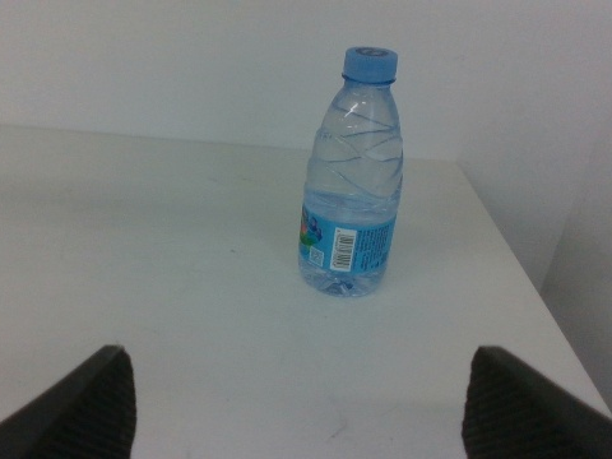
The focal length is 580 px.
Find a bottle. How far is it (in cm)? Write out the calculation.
Position in the image: (355, 163)
Endpoints: (339, 296), (370, 48)
Span in the image = sqrt((370 - 339)^2 + (296 - 48)^2) = 250 px
True span ≈ 16.8 cm
Depth = focal length * true span / span in the image = 580 * 16.8 / 250 = 39.0 cm
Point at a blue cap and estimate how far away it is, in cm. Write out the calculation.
Position in the image: (371, 61)
Endpoints: (344, 65), (395, 65)
Span in the image = 395 - 344 = 51 px
True span ≈ 3.1 cm
Depth = focal length * true span / span in the image = 580 * 3.1 / 51 = 35.3 cm
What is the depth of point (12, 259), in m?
0.417
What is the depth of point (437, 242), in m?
0.493
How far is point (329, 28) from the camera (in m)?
0.582
